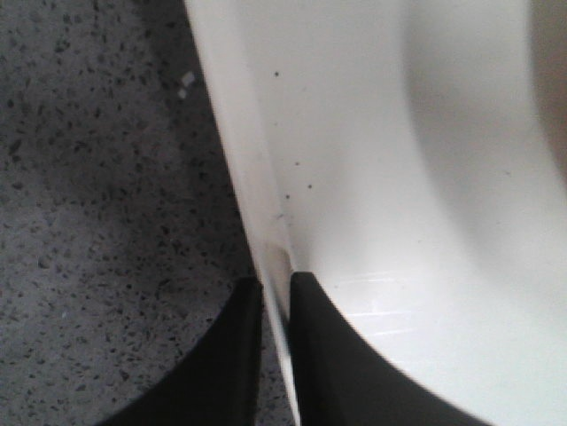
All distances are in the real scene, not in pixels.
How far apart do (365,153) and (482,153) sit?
0.03m

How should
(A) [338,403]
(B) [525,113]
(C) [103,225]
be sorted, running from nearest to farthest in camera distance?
(A) [338,403] < (B) [525,113] < (C) [103,225]

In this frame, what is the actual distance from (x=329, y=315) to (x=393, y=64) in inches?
2.70

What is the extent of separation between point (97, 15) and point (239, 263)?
0.08 m

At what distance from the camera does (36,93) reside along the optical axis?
0.13 metres

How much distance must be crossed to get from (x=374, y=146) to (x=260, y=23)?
0.150ft

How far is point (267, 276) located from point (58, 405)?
0.300ft

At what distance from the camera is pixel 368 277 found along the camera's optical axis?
5.15 inches

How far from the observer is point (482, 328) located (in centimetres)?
13.2

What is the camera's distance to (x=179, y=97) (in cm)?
12.7

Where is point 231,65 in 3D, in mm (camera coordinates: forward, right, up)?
(121, -11, 36)

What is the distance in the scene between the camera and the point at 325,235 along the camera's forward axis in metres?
0.13

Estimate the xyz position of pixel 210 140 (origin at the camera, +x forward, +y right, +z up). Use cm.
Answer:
(12.9, -1.8, 1.6)

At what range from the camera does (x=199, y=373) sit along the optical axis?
0.233 feet

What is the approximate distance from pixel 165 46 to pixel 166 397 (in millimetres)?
95

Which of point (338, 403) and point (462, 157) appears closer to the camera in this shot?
point (338, 403)

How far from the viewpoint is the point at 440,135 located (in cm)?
12.0

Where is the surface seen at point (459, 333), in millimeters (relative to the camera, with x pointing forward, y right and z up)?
(133, 57, -42)

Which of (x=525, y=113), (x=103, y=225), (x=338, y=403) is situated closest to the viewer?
(x=338, y=403)

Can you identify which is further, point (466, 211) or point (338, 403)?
point (466, 211)

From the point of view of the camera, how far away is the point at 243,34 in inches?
4.68

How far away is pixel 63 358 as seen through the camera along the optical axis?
0.495 ft

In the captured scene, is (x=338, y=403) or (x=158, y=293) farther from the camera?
(x=158, y=293)
